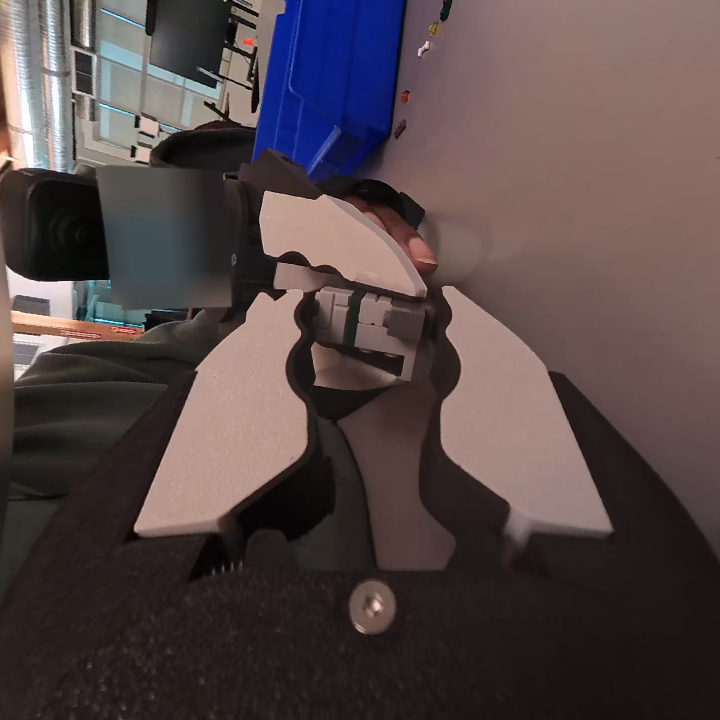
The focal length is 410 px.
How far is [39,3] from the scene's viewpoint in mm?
3999

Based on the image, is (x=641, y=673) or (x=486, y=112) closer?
(x=641, y=673)

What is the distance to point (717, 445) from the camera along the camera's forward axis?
126mm

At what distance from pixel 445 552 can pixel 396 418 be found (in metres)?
0.095

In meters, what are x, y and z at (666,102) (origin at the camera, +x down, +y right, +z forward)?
(-0.102, 0.120, 0.145)

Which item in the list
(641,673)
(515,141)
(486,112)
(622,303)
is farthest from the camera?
(486,112)

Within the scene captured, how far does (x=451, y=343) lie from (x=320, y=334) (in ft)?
0.147

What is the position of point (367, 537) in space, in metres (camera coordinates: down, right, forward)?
(0.126, 0.007, 0.309)

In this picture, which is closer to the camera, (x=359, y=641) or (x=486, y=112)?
(x=359, y=641)

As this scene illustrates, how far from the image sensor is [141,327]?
16.196ft

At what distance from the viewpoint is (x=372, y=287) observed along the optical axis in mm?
130

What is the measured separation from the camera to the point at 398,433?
0.298 m

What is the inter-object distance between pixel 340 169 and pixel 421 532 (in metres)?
0.362

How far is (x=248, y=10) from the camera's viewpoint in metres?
4.378

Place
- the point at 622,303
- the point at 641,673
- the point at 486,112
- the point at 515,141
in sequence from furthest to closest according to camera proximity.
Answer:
the point at 486,112
the point at 515,141
the point at 622,303
the point at 641,673

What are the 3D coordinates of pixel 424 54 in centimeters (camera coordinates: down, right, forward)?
(-27.1, 5.7, 33.1)

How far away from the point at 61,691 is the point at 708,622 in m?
0.076

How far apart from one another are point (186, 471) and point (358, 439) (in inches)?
11.31

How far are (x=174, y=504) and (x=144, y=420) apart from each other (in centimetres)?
2.2

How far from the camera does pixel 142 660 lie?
0.163 feet

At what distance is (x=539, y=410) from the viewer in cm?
8.2

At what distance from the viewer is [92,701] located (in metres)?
0.047

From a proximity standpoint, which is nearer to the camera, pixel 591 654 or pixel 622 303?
pixel 591 654
